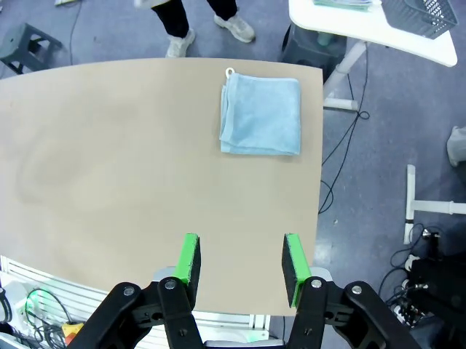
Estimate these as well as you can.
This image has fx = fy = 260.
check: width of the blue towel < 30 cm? Yes
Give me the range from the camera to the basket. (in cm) Approximately 49 cm
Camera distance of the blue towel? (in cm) Approximately 56 cm
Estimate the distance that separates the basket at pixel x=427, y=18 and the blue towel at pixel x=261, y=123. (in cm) Approximately 59 cm
